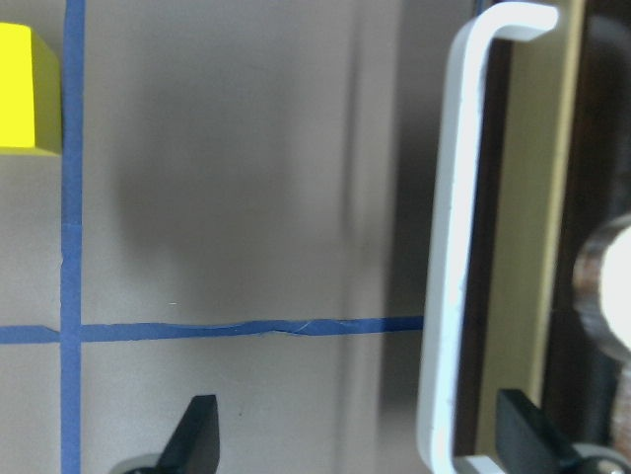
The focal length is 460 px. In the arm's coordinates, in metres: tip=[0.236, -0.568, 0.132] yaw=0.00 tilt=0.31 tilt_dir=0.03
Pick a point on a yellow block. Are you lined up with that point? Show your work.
Yellow block: at (30, 78)
Spot straight below the gripper: (271, 307)
Offset right in the picture ≈ -0.117 m
Offset up in the picture ≈ 0.125 m
Picture right, in the arm's axes = (cos(yaw), sin(yaw)) = (cos(0.00), sin(0.00)) = (1.000, 0.000)
Picture up, in the arm's axes = (-sin(yaw), cos(yaw)) = (0.000, 1.000)
Move = offset right × picture right + offset up × picture up = -0.117 × (1.000, 0.000) + 0.125 × (0.000, 1.000) = (-0.117, 0.125) m
New position = tip + move = (0.236, -0.568) + (-0.117, 0.125) = (0.119, -0.443) m
Length of the move = √((-0.117)² + 0.125²) = 0.171 m
Lined up (within 0.02 m)? 0.171 ≥ 0.02, so no
